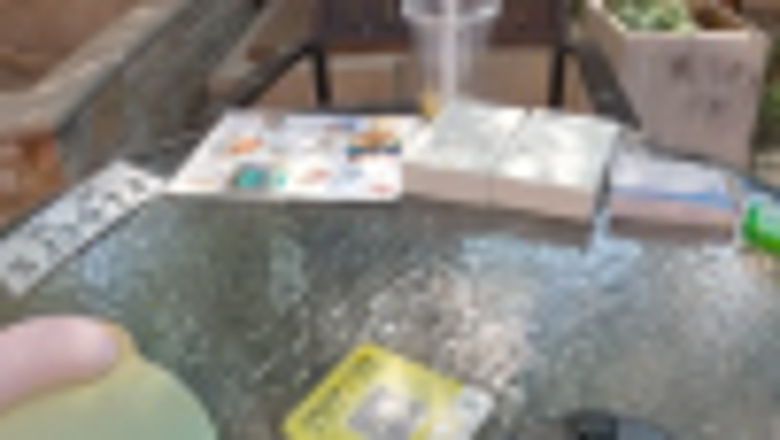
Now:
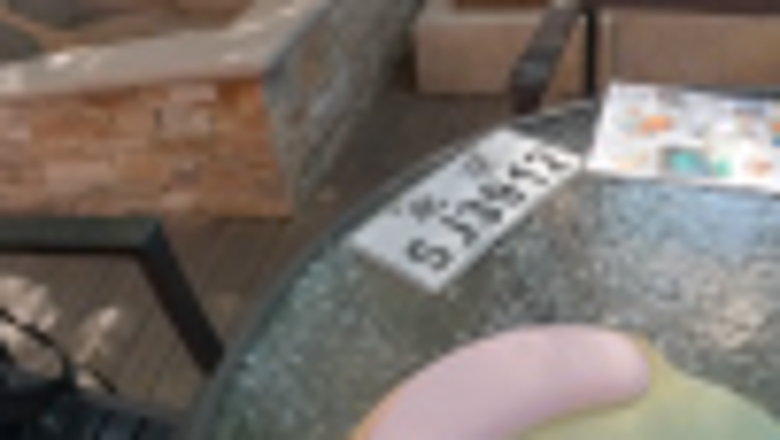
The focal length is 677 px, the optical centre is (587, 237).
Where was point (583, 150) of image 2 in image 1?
[169, 174]
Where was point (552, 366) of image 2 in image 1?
[38, 347]
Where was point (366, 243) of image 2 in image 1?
out of view
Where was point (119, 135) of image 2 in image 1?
out of view
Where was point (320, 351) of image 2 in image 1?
out of view
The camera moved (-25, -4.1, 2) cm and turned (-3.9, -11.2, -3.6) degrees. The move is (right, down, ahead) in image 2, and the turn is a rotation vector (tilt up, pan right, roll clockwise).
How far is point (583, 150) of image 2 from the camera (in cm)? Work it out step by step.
In image 1: (169, 174)
Lens distortion: too large to triangulate
Estimated depth ~ 54.7 cm
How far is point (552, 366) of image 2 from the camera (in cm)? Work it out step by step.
In image 1: (38, 347)
Lens distortion: too large to triangulate
Estimated depth ~ 34.0 cm
